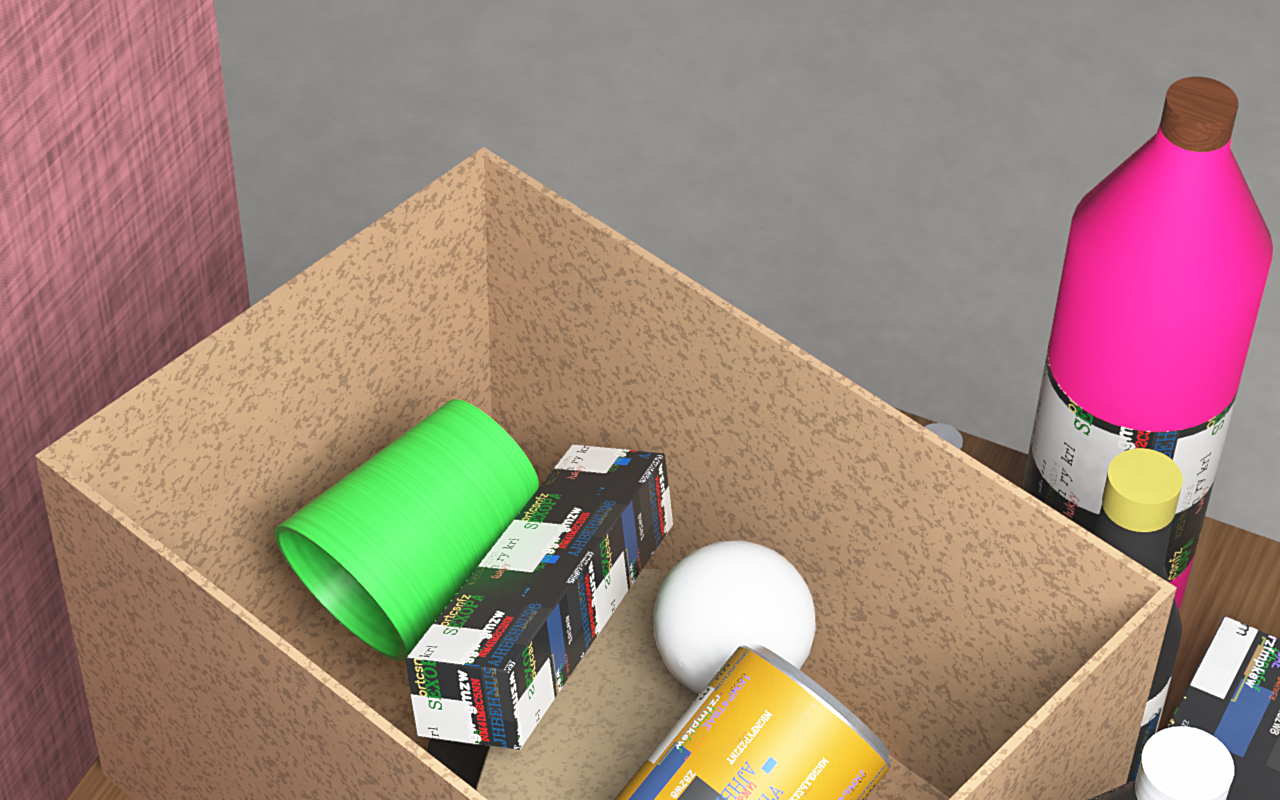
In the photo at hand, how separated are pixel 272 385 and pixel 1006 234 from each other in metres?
1.397

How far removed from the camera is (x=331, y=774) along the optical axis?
106.6 cm

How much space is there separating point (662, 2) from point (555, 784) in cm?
171.5

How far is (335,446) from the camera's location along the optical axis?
125.9cm

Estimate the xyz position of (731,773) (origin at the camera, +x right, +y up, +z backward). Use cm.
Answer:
(3.4, -13.8, -99.9)

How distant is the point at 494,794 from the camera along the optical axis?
109.2cm

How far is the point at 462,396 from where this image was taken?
1.324 meters

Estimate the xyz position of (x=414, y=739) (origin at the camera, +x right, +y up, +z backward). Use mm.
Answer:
(-106, -160, -1271)

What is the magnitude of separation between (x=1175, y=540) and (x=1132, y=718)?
180 mm

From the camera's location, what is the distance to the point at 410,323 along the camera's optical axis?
1.254m

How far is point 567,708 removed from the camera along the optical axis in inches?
44.52

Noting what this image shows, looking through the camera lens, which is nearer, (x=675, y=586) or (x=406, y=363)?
(x=675, y=586)

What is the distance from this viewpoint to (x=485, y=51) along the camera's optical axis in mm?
2657

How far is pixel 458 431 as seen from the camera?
1169 mm

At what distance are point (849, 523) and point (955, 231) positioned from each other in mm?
1336

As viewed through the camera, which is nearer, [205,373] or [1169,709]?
[205,373]

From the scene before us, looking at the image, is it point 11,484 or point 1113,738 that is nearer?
point 1113,738
